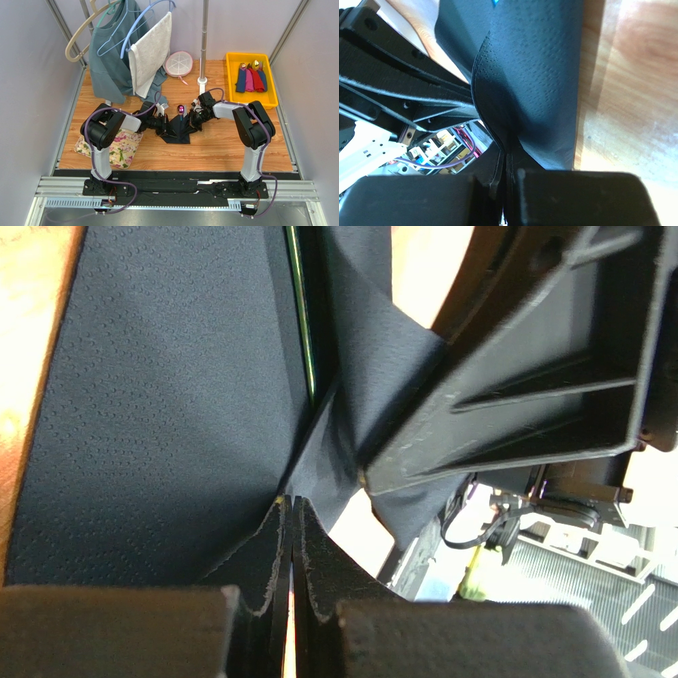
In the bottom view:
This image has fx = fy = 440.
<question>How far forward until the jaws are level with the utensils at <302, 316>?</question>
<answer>Close to 28 millimeters.</answer>
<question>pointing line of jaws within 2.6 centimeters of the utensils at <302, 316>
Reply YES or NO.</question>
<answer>NO</answer>
